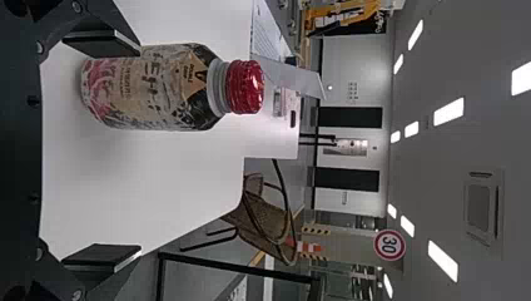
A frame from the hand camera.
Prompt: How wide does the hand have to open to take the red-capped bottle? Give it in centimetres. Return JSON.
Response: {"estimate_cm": 5.9}

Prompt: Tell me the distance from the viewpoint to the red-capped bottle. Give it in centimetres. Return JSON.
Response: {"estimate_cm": 17.9}

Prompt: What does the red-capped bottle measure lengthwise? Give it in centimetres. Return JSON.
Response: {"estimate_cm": 13.2}

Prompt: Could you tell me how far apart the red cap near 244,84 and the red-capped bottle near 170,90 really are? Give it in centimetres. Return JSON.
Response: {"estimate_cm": 4.9}

